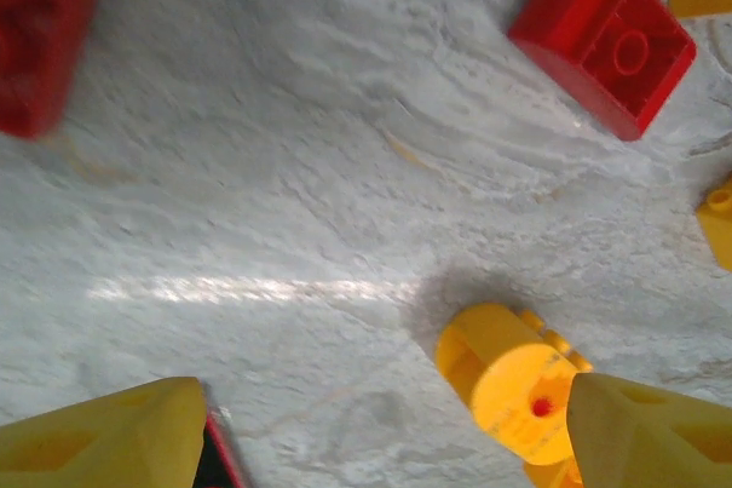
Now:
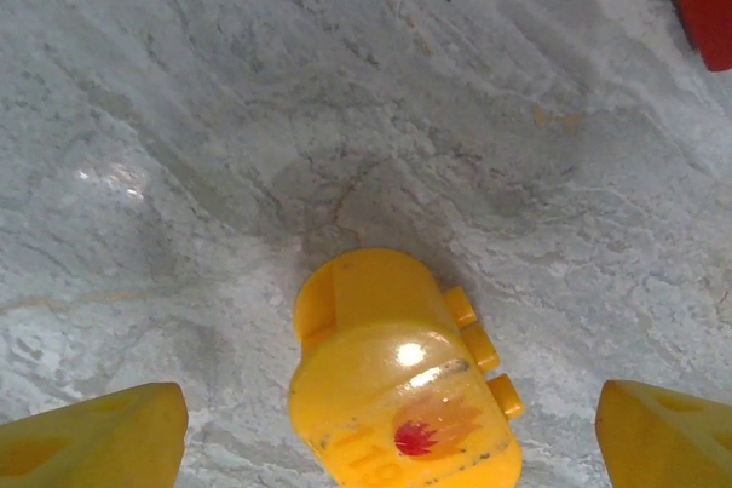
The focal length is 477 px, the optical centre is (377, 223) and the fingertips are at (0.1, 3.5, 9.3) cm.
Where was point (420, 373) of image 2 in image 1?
[534, 370]
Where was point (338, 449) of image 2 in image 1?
[504, 429]
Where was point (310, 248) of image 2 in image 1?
[434, 322]
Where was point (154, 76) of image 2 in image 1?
[327, 266]
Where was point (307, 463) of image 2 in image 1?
[466, 450]
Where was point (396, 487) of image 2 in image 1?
[539, 437]
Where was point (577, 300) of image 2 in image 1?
[594, 286]
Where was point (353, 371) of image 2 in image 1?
[501, 383]
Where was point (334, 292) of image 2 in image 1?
[466, 344]
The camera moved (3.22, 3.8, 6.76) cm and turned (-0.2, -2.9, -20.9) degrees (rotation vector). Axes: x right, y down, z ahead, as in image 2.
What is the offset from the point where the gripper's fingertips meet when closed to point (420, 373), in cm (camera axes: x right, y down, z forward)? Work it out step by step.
In image 1: (534, 370)
Lens distortion: small
With the camera's turn undone = (534, 370) rotated by (0.2, 2.9, 20.9) degrees = (497, 422)
Parallax in x = 497 - 420 = 77 px
Pixels from centre = 497 - 377 = 120 px
Depth = (focal length × move right - pixels from centre × move ahead) / parallax = (477 × 3.22 - 120 × 6.76) / 77 = (1535.94 - 811.2) / 77 = 724.74 / 77 = 9.4 cm
Right of the camera = (x - centre x) × depth / focal length = (420 - 377) × 9.4 / 477 = 0.8 cm
Down from the camera = (y - centre y) × depth / focal length = (373 - 223) × 9.4 / 477 = 3.0 cm
From the fingertips = (right, down, depth) - fingertips = (0.8, 3.0, 9.4) - (0.1, 3.5, 9.3) = (0.7, -0.5, 0.1) cm
Between the fingers? yes
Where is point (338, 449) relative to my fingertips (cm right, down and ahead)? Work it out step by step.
In image 1: (504, 429)
Lens distortion: small
With the camera's turn undone = (504, 429) rotated by (0.2, 2.9, 20.9) degrees = (447, 466)
Parallax in x = 447 - 338 = 109 px
Pixels from centre = 447 - 377 = 70 px
Depth = (focal length × move right - pixels from centre × move ahead) / parallax = (477 × 3.22 - 70 × 6.76) / 109 = (1535.94 - 473.2) / 109 = 1062.74 / 109 = 9.7 cm
Right of the camera = (x - centre x) × depth / focal length = (338 - 377) × 9.7 / 477 = -0.8 cm
Down from the camera = (y - centre y) × depth / focal length = (449 - 223) × 9.7 / 477 = 4.6 cm
From the fingertips = (right, down, depth) - fingertips = (-0.8, 4.6, 9.7) - (0.1, 3.5, 9.3) = (-0.9, 1.1, 0.4) cm
Between the fingers? maybe
